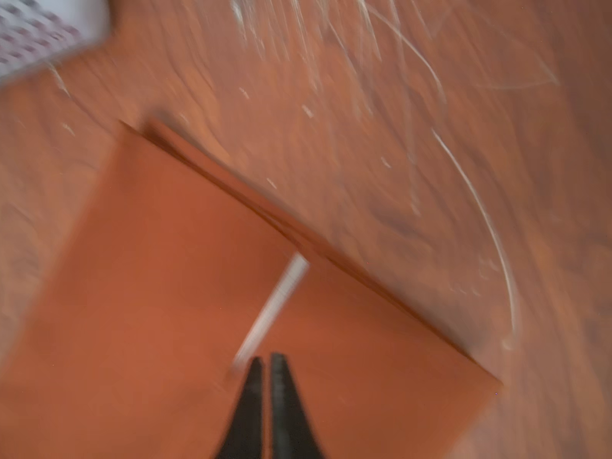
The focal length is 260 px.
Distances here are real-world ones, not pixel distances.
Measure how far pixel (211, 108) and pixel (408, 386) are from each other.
The distance is about 7.8 in.
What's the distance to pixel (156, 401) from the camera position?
Its depth is about 6.1 in.
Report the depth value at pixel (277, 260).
Its depth is about 6.2 in.
